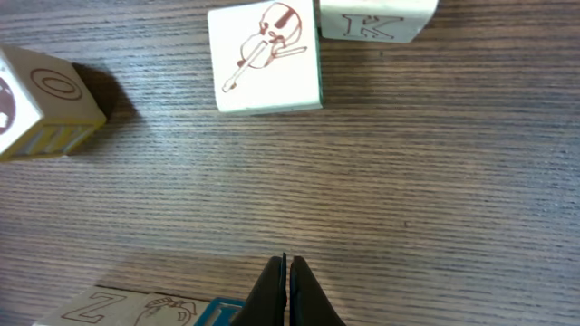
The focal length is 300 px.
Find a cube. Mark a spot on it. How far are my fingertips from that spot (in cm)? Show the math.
Where the fingertips would meet: pixel (286, 270), depth ≈ 9.5 cm
Cube: pixel (263, 32), depth ≈ 8.1 cm
Ahead = object depth - fingertip depth = 8.1 - 9.5 = -1.4 cm
Right of the fingertips ≈ -0.6 cm
Down from the fingertips ≈ -7.1 cm
Straight-line distance = √(ahead² + right² + down²) = √((-1.4)² + (-0.6)² + (-7.1)²) = 7.3 cm
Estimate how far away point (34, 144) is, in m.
0.107
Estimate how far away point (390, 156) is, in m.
0.109
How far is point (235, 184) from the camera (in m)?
0.120
